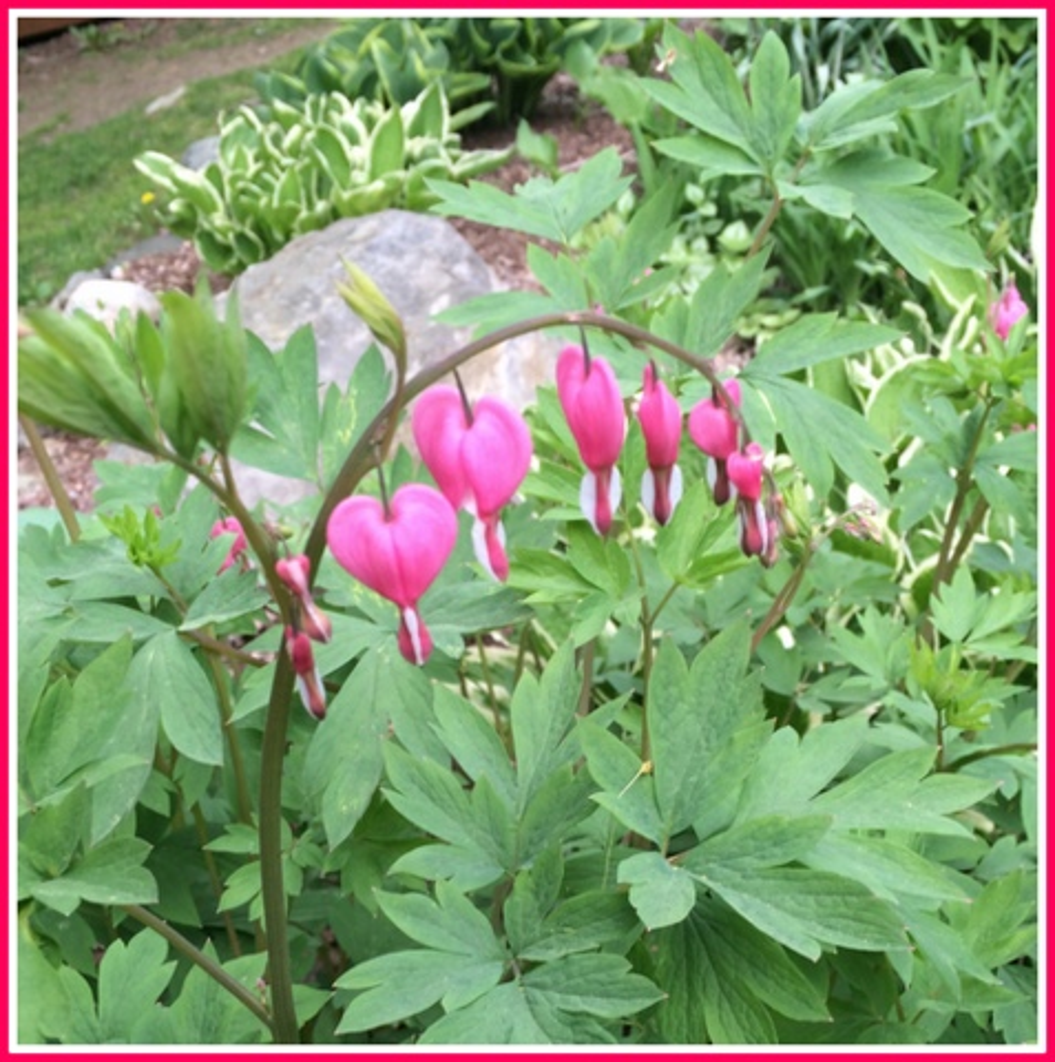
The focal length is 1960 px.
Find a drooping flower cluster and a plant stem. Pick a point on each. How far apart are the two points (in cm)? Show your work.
Drooping flower cluster: pixel (500, 470), depth ≈ 43.0 cm
Plant stem: pixel (317, 545), depth ≈ 43.6 cm
Offset in the image plane ≈ 4.4 cm
Depth offset = 43.6 - 43.0 = 0.6 cm
Straight-line distance = √(offset in the image plane² + depth offset²) = √(4.4² + 0.6²) = 4.4 cm
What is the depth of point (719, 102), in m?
0.54
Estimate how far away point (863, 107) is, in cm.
54.0
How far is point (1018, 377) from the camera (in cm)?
57.5
